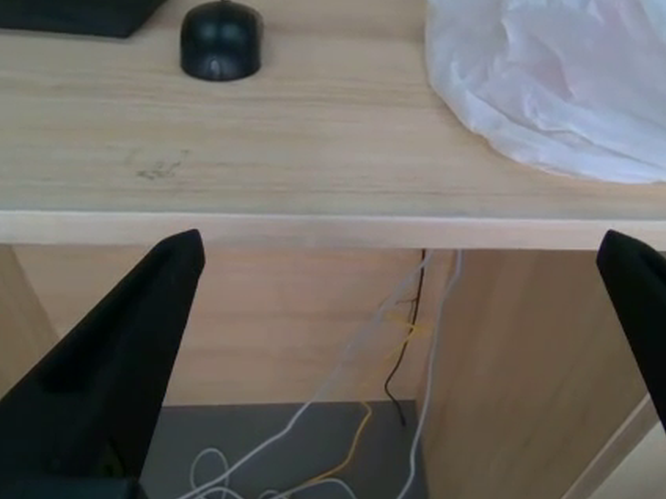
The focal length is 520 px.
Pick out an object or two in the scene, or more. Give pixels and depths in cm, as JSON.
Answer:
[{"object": "bag", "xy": [636, 69], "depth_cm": 24.1}]

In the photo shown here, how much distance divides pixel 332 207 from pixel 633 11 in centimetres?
15.6

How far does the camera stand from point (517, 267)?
0.646m

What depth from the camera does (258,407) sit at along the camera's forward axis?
1.219 m

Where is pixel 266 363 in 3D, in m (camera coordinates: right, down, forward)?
(-0.140, 0.245, 1.120)

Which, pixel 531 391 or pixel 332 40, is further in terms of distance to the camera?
pixel 531 391

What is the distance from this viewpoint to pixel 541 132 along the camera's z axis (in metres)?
0.278

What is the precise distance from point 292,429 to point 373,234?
104.1cm

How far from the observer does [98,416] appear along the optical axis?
8.0 cm

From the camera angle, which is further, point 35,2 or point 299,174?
point 35,2

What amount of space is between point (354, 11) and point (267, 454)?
3.165 ft

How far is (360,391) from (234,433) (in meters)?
0.298

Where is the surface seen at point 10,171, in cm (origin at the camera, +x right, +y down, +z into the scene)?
(-15.0, -3.6, 25.4)

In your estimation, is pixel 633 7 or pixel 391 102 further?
pixel 391 102

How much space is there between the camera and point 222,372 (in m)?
1.139

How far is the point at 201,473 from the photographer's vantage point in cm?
112.2

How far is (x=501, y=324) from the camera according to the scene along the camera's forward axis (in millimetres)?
697

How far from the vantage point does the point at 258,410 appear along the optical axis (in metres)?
1.213
